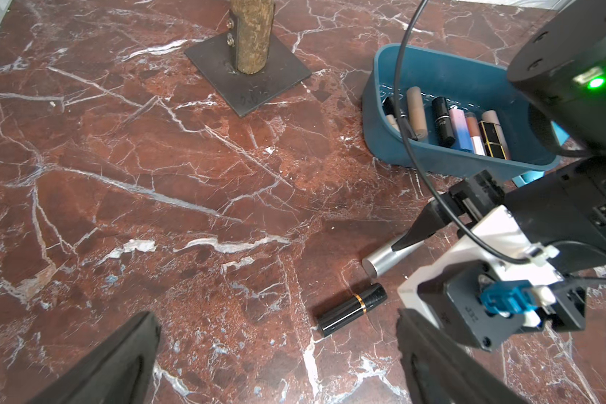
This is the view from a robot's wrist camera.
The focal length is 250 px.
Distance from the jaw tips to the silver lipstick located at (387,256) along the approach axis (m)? Looks like 0.144 meters.
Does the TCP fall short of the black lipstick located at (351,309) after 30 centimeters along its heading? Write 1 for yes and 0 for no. 0
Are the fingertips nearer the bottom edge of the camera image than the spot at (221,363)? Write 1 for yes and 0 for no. 0.
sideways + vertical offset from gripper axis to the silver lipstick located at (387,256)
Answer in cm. You'd move 12.3 centimeters to the right and 10.0 centimeters down.
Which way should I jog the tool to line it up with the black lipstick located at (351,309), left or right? I'm going with right.
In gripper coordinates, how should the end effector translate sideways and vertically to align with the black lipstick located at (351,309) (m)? The alignment correction needed for the black lipstick located at (351,309) in gripper coordinates is 0.075 meters to the right and 0.127 meters down.
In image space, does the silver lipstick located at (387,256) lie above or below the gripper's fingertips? The silver lipstick located at (387,256) appears above the gripper's fingertips in the picture.
